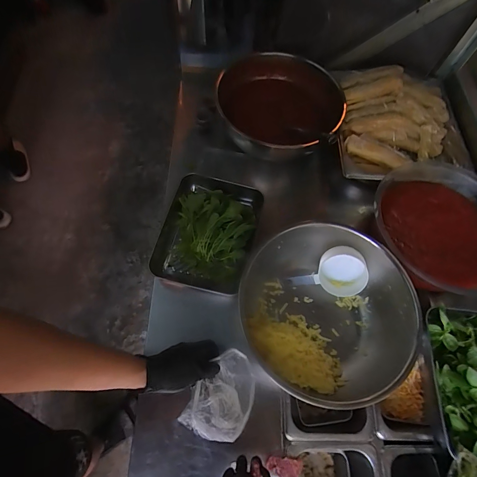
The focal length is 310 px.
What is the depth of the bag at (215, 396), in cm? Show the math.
Edges: (243, 353), (203, 438)
Actual size ~ 16.5 cm
Apparent size = sqrt((243 - 203)**2 + (438 - 353)**2) = 94 px
Distance = focal length * actual size / apparent size = 310 * 16.5 / 94 = 54.4 cm
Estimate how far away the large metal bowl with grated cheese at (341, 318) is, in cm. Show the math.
Edges: (329, 224), (329, 409)
Actual size ~ 34.2 cm
Apparent size = 409 - 224 = 185 px
Distance = focal length * actual size / apparent size = 310 * 34.2 / 185 = 57.3 cm
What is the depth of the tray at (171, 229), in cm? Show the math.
Edges: (223, 180), (190, 287)
Actual size ~ 24.3 cm
Apparent size = sqrt((223 - 190)**2 + (287 - 180)**2) = 112 px
Distance = focal length * actual size / apparent size = 310 * 24.3 / 112 = 67.3 cm
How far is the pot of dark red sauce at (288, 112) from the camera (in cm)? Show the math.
Edges: (216, 105), (346, 105)
Actual size ~ 31.8 cm
Apparent size = 346 - 216 = 130 px
Distance = focal length * actual size / apparent size = 310 * 31.8 / 130 = 75.8 cm
